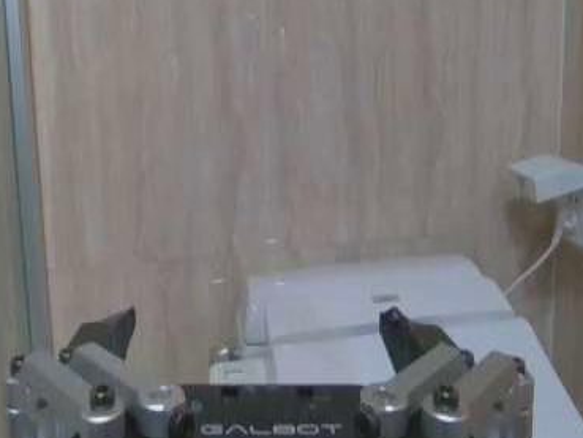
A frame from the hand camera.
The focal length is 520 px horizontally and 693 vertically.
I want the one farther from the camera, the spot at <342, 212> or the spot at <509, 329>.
Between the spot at <509, 329> and the spot at <342, 212>, the one that lies farther from the camera is the spot at <342, 212>.
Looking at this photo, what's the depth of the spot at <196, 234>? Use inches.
The depth at the spot at <196, 234> is 39.6 in.
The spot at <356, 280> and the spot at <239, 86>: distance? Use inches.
The segment joining the spot at <356, 280> and the spot at <239, 86> has a length of 13.9 in.
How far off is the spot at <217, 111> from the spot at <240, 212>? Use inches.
As the crow flies, the spot at <240, 212> to the spot at <217, 111> is 6.2 in.
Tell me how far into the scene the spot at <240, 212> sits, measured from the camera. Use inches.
The spot at <240, 212> lies at roughly 40.1 in from the camera.
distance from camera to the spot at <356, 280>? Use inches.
In this image, the depth of the spot at <356, 280> is roughly 35.6 in.
